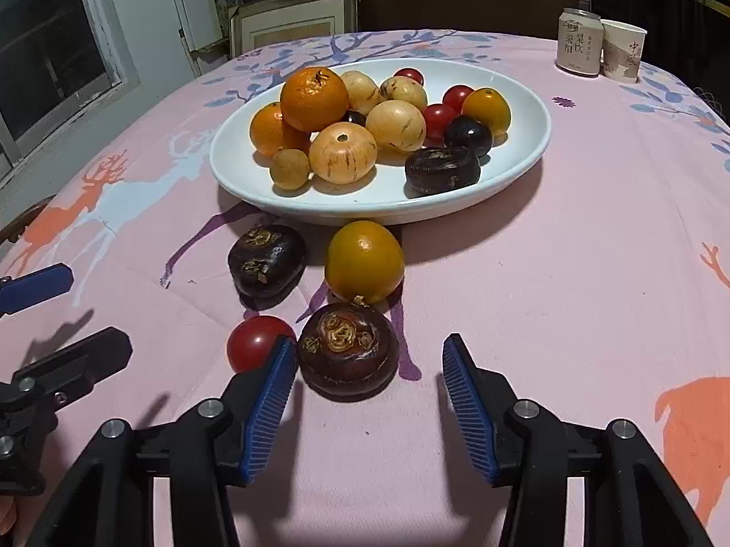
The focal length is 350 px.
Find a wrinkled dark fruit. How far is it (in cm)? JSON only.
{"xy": [347, 347], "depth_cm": 13.1}
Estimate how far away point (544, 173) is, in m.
0.221
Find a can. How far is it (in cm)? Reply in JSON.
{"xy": [580, 38], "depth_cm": 32.7}
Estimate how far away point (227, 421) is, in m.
0.072
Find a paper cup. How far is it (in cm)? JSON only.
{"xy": [623, 40], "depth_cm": 30.3}
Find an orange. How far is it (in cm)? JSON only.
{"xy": [312, 94], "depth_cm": 20.1}
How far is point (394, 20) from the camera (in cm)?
111.6
